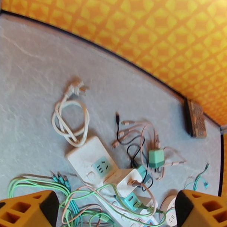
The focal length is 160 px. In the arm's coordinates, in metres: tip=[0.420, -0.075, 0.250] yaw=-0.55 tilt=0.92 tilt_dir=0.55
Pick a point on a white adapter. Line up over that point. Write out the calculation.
White adapter: at (128, 179)
Where the gripper would land: (54, 175)
Error right in the picture ≈ 0.115 m
Error up in the picture ≈ -0.002 m
Picture right, in the arm's axes = (cos(yaw), sin(yaw)) = (cos(-0.55), sin(-0.55)) = (0.853, -0.523)
Picture up, in the arm's axes = (-sin(yaw), cos(yaw)) = (0.523, 0.853)
Move = error right × picture right + error up × picture up = 0.115 × (0.853, -0.523) + (-0.002) × (0.523, 0.853) = (0.097, -0.062) m
New position = tip + move = (0.420, -0.075) + (0.097, -0.062) = (0.517, -0.137) m
Distance to move = √(0.097² + (-0.062)²) = 0.115 m
Lined up before moving (within 0.02 m)? 0.115 ≥ 0.02, so no
